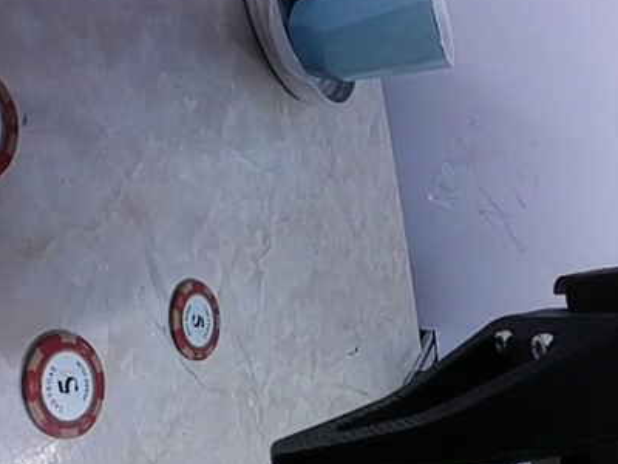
### How far away does the spot at pixel (495, 395) sit from the point where this was shot (cm)?
~9.2 cm

### Estimate the distance from the camera to the spot at pixel (519, 204). (in cm)
~70.1 cm

### Hey, which is nearer the camera, the spot at pixel (357, 101) or the spot at pixel (22, 166)?
the spot at pixel (22, 166)

